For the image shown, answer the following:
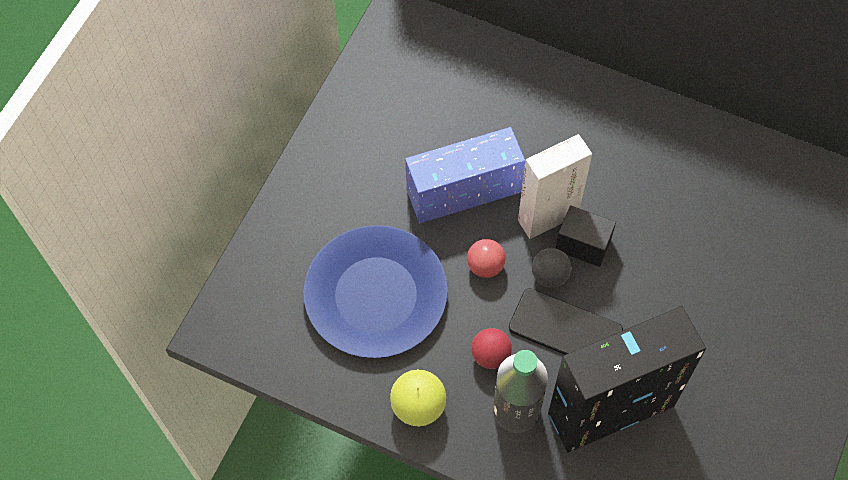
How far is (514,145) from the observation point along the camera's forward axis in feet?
5.907

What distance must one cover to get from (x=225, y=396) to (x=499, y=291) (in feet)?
2.910

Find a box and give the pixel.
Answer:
(585, 235)

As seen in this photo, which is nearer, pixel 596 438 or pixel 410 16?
pixel 596 438

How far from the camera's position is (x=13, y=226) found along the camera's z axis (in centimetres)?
289.4

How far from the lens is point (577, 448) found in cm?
170.4

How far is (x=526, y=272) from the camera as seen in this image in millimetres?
1822

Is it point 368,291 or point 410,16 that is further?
point 410,16

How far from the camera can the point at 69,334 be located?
9.109 feet

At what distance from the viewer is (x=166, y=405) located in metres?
2.190

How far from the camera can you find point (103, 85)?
5.008 ft

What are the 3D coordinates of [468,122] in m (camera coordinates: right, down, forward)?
(0.069, -0.183, 1.933)

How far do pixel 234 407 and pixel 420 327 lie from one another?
0.929 m

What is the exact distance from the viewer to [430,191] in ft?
5.831

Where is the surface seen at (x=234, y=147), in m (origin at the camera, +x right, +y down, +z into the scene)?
(-0.307, -0.150, 2.014)

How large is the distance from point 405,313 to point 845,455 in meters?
1.300

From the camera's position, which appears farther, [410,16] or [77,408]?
[77,408]

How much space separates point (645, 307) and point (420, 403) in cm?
37.0
